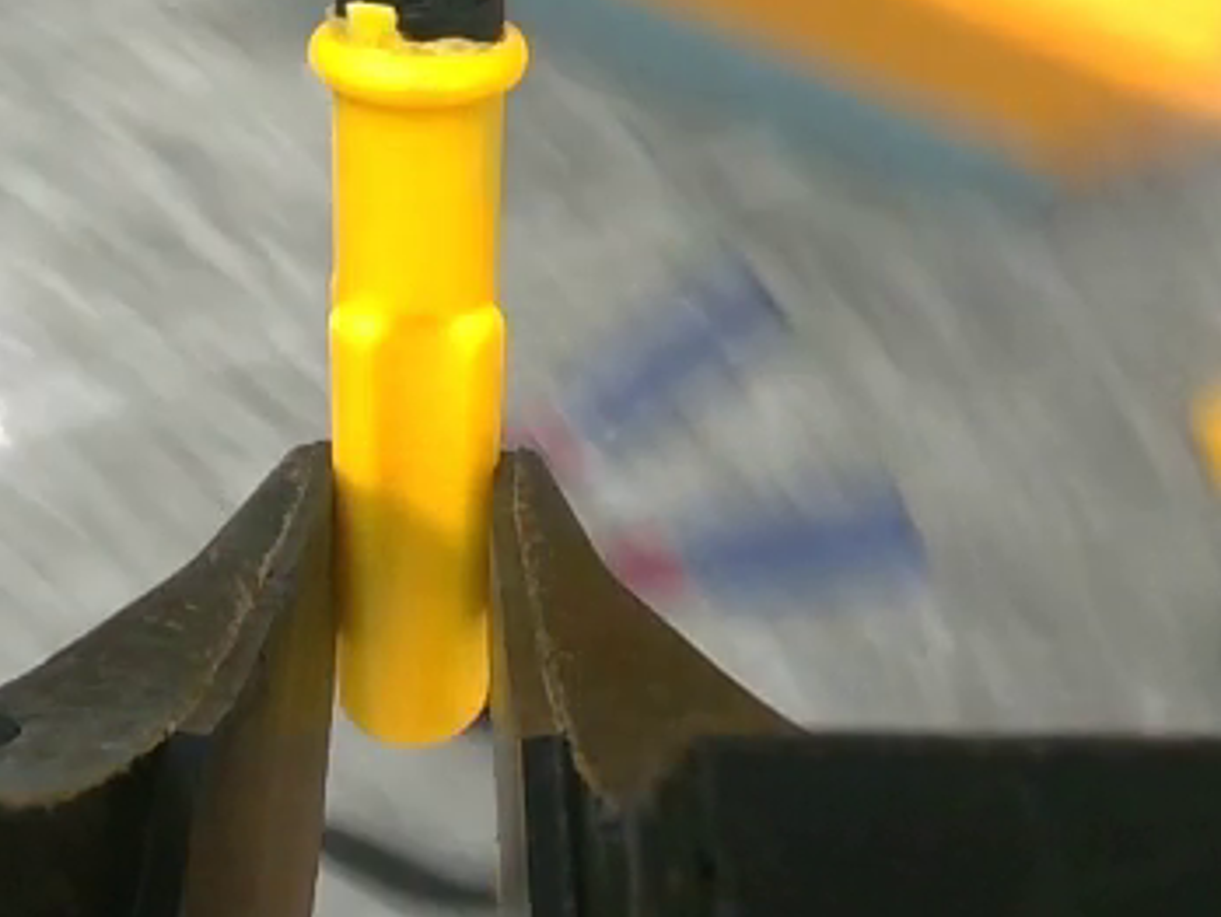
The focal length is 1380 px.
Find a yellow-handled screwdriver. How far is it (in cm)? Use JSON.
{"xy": [418, 50], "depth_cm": 11.8}
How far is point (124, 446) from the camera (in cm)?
37.8
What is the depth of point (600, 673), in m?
0.085
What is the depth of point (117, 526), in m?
0.377
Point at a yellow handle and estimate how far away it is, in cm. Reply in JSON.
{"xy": [418, 330], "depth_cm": 12.6}
